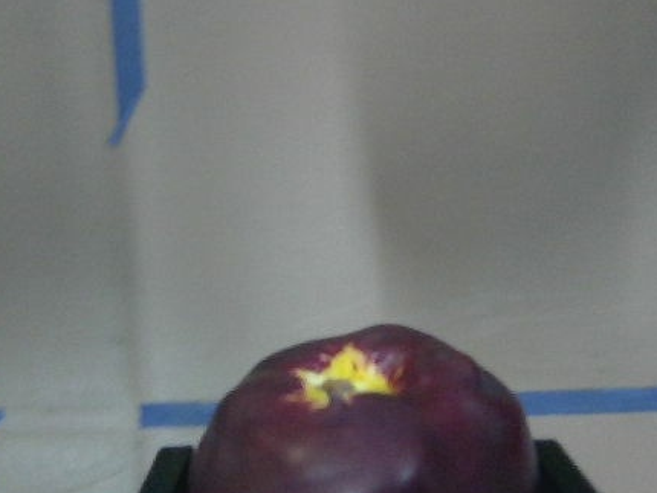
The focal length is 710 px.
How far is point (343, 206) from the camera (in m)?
0.239
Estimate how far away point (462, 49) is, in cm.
22.6
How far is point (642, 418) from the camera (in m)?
0.254
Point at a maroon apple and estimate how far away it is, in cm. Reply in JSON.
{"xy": [368, 457], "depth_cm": 12.5}
